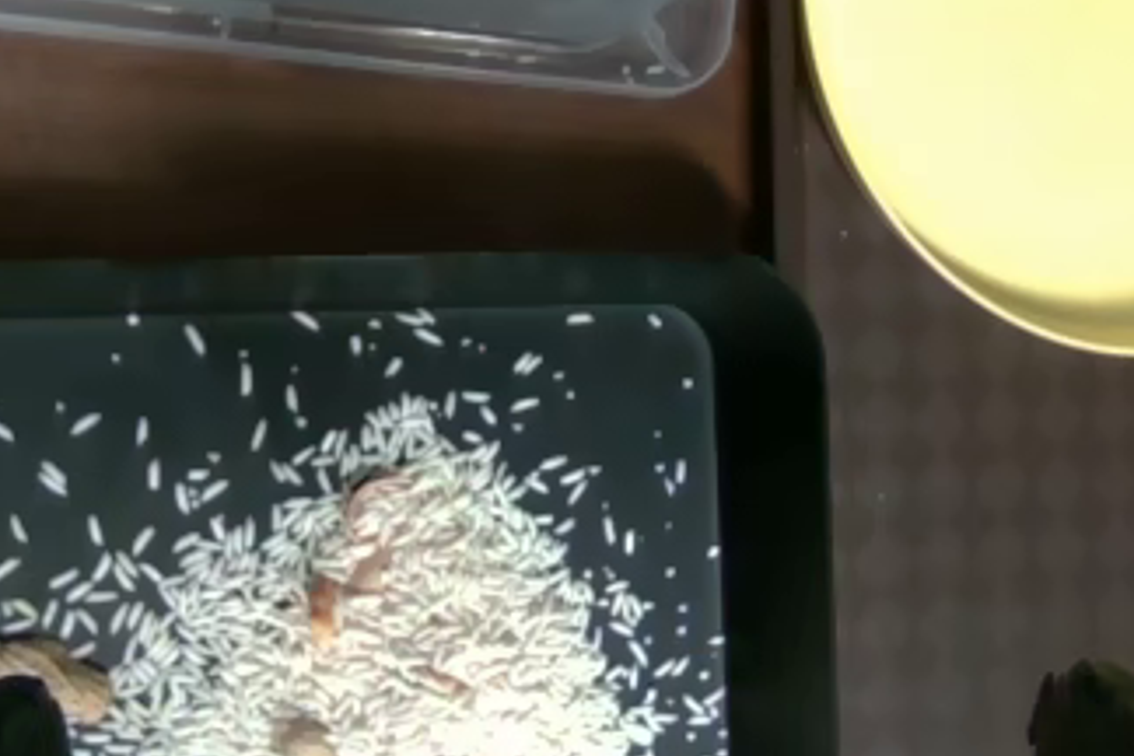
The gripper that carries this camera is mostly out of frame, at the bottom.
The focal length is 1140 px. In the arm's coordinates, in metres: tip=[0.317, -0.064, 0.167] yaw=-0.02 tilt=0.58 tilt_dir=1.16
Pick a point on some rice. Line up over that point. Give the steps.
Rice: at (379, 642)
Where the gripper would land: (356, 524)
Error right in the picture ≈ 0.007 m
Error up in the picture ≈ -0.027 m
Picture right, in the arm's axes = (cos(yaw), sin(yaw)) = (cos(-0.02), sin(-0.02)) = (1.000, -0.020)
Picture up, in the arm's axes = (-sin(yaw), cos(yaw)) = (0.020, 1.000)
Move = error right * picture right + error up * picture up = 0.007 * (1.000, -0.020) + (-0.027) * (0.020, 1.000) = (0.006, -0.027) m
Target = tip + move = (0.317, -0.064) + (0.006, -0.027) = (0.323, -0.091) m
Distance to move = sqrt(0.006^2 + (-0.027)^2) = 0.028 m
Already lined up (within 0.02 m)? 0.028 >= 0.02, so no
